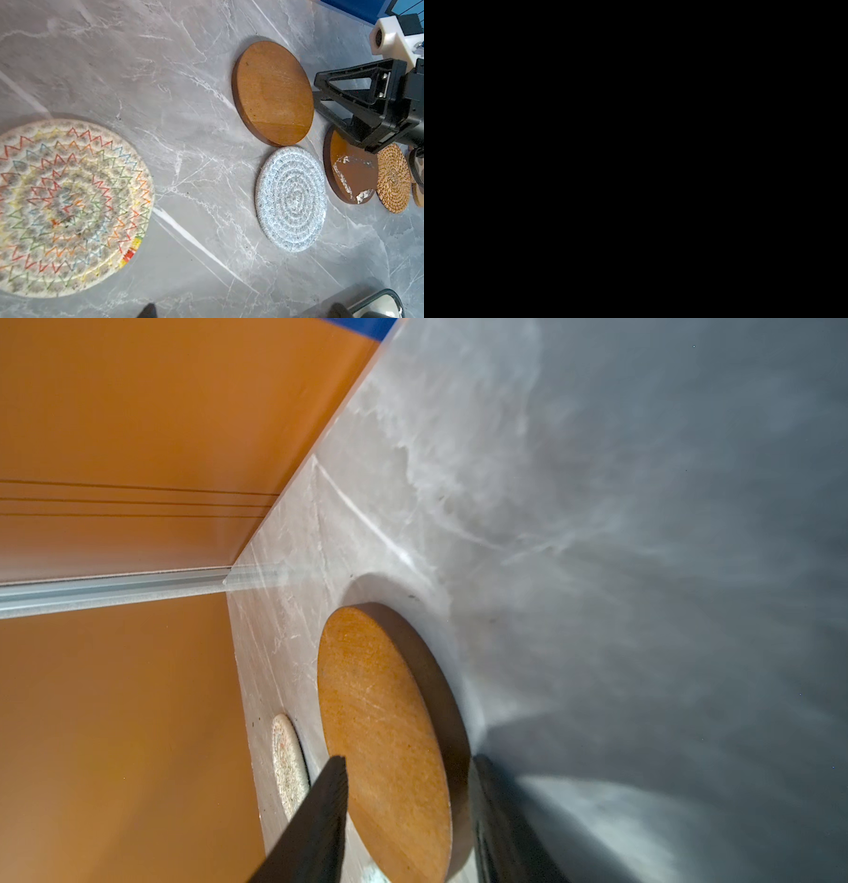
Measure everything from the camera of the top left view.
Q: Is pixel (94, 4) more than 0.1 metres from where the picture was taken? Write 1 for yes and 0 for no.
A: 1
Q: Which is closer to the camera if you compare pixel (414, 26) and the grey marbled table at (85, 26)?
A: grey marbled table at (85, 26)
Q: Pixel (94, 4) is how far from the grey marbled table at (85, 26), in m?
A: 0.020
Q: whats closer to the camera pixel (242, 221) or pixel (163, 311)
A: pixel (163, 311)
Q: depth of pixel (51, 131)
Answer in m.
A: 0.183
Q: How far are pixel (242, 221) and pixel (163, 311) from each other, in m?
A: 0.095
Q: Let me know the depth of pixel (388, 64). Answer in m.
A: 0.251
